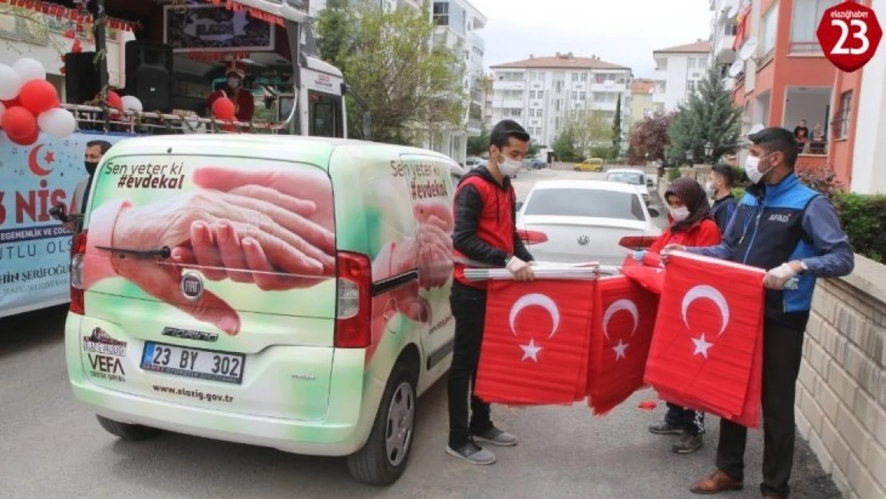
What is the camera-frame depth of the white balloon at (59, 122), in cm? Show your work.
Edge pixels: (37, 122), (76, 122)
Real size across the view ≈ 33.6 cm
Size in pixels = 76 − 37 = 39 px
Focal length ≈ 730 px
Depth = focal length × real size ÷ size in pixels = 730 × 33.6 ÷ 39 = 628.9 cm
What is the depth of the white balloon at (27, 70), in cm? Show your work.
Edge pixels: (12, 67), (44, 67)
Real size across the view ≈ 27.5 cm
Size in pixels = 44 − 12 = 32 px
Depth = focal length × real size ÷ size in pixels = 730 × 27.5 ÷ 32 = 627.3 cm
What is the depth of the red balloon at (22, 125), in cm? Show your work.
Edge pixels: (0, 125), (38, 125)
Real size across the view ≈ 31.8 cm
Size in pixels = 38 − 0 = 38 px
Depth = focal length × real size ÷ size in pixels = 730 × 31.8 ÷ 38 = 610.9 cm
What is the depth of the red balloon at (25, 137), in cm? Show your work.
Edge pixels: (7, 137), (40, 133)
Real size across the view ≈ 27.4 cm
Size in pixels = √((40 − 7)² + (137 − 133)²) = 33 px
Depth = focal length × real size ÷ size in pixels = 730 × 27.4 ÷ 33 = 606.1 cm
